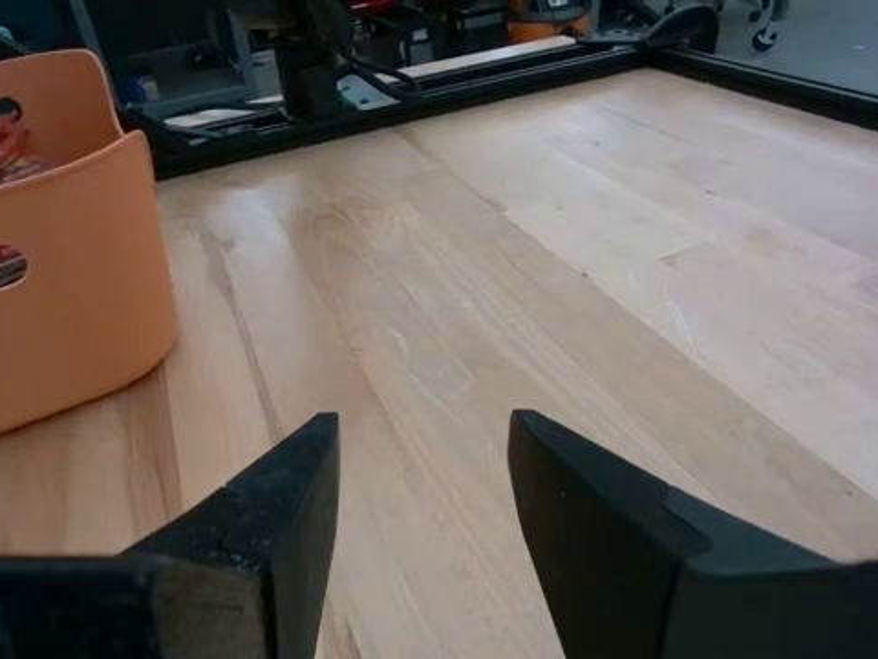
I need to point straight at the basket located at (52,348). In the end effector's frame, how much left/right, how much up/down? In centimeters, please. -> left by 14.9, down by 4.3
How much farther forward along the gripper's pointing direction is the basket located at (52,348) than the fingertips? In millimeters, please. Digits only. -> 145
